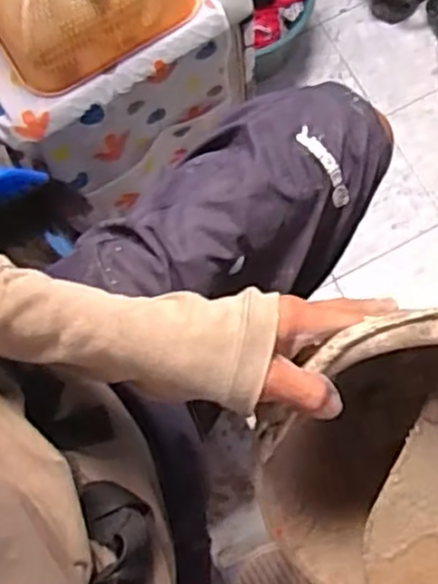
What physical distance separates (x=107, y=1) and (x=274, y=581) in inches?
40.48

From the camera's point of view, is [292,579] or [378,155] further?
[292,579]

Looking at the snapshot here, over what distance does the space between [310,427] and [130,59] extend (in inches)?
32.94

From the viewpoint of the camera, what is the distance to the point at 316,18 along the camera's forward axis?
2.52 metres

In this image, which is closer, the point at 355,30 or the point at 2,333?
the point at 2,333

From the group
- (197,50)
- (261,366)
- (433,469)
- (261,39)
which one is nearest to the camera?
(261,366)

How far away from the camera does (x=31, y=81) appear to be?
1204mm

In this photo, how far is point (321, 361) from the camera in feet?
1.33

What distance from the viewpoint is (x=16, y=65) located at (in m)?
1.19

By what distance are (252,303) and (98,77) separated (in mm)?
920

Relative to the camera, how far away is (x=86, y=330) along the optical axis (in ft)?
1.27

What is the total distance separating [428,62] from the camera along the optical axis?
242.5 centimetres

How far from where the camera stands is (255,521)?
5.070 ft

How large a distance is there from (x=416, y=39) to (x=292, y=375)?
233.5 centimetres

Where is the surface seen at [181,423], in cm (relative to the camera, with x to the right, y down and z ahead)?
(-2.9, 10.2, 57.2)

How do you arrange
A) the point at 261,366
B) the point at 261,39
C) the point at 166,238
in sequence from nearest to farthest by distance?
the point at 261,366
the point at 166,238
the point at 261,39

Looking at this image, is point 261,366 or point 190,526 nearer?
point 261,366

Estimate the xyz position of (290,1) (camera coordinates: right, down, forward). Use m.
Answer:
(0.227, -0.917, 2.258)

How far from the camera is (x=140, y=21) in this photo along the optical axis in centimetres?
118.4

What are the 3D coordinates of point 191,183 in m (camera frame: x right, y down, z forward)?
(-0.022, -0.088, 0.585)

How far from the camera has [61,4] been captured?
1.13 m

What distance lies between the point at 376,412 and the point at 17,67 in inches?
35.20

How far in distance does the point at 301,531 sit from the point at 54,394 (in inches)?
7.59
